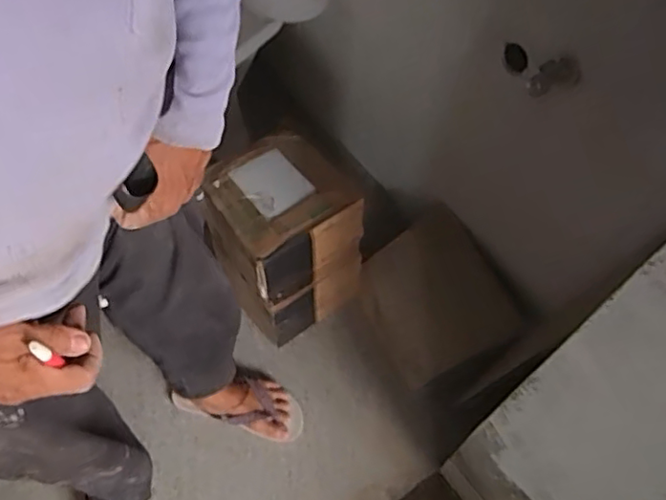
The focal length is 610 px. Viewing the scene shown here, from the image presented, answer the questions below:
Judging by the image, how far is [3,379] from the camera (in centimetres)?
39.8

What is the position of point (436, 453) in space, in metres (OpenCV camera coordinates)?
(0.186, 0.374, 1.128)

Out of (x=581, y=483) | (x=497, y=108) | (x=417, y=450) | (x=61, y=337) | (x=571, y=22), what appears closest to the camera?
(x=61, y=337)

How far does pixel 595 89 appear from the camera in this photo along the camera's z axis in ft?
2.632

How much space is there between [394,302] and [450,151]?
328 millimetres

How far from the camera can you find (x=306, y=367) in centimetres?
121.1

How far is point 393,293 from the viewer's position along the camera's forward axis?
49.71 inches

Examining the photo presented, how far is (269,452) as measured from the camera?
1.120m

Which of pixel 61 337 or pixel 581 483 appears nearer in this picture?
pixel 61 337

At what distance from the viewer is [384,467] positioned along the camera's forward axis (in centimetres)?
111.9

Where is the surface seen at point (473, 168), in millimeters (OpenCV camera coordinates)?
(245, -142, 1104)

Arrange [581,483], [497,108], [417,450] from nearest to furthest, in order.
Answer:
1. [581,483]
2. [497,108]
3. [417,450]

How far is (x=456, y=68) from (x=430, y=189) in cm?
27.0

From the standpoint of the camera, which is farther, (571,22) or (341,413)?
(341,413)

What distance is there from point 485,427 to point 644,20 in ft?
1.712

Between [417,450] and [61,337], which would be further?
[417,450]

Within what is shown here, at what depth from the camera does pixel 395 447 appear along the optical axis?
113.7 cm

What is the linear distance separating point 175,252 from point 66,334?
0.640 ft

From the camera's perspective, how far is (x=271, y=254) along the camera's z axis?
3.112 ft

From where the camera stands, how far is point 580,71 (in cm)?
81.0

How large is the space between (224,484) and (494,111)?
79.5cm

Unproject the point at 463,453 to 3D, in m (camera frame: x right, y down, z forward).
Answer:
(0.196, 0.309, 0.935)

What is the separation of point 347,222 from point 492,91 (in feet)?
0.999
